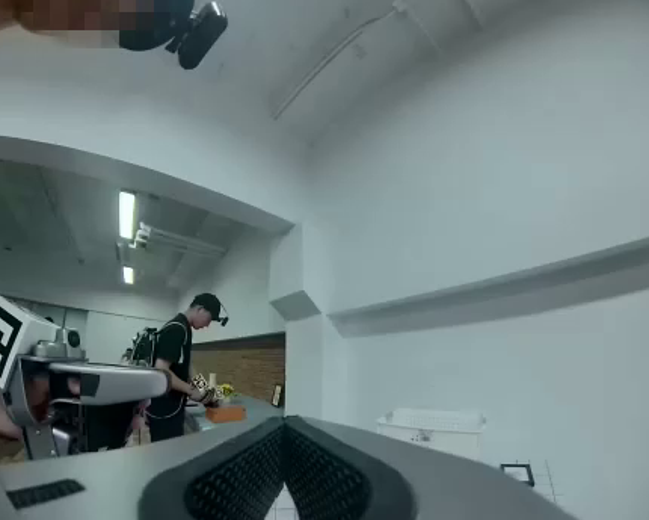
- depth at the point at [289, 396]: 1.51 meters
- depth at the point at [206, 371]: 3.50 meters
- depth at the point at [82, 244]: 3.63 meters
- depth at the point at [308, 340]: 1.54 meters
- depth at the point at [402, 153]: 1.45 meters
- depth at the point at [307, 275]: 1.53 meters
